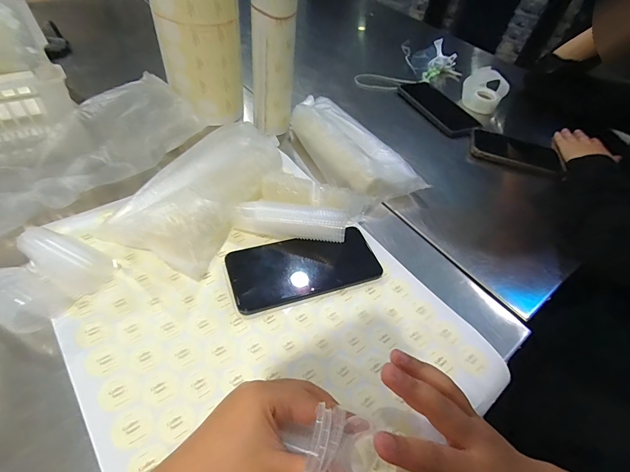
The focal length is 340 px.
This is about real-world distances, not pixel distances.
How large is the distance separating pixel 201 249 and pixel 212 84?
0.276m

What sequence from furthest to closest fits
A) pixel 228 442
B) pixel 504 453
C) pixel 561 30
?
1. pixel 561 30
2. pixel 504 453
3. pixel 228 442

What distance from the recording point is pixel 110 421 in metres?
0.258

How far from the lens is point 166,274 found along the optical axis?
0.350 m

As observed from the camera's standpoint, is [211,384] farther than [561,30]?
No

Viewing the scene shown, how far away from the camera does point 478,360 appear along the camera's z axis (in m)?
0.324

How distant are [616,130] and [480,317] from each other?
25.07 inches

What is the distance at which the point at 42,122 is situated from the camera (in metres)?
0.386

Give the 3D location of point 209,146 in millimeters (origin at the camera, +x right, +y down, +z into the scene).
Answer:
(-126, -106, 403)

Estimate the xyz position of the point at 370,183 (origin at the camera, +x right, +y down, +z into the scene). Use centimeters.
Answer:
(7.0, -6.6, 43.0)

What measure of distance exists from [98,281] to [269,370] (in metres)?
0.189

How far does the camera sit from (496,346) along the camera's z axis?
0.338m

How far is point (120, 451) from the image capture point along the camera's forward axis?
9.71 inches

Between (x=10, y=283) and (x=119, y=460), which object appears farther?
(x=10, y=283)

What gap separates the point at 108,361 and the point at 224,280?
0.394 ft

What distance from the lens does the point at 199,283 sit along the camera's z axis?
0.347 metres

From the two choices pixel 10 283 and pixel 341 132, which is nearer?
pixel 10 283

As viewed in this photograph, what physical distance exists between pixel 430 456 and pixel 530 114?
87.9cm

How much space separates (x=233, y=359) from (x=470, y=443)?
192 millimetres

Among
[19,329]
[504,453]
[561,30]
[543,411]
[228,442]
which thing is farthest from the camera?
[561,30]

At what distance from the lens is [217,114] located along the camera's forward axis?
0.520 meters

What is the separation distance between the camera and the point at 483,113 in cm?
65.7

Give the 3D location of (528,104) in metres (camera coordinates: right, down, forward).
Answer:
(0.512, -0.316, 0.813)
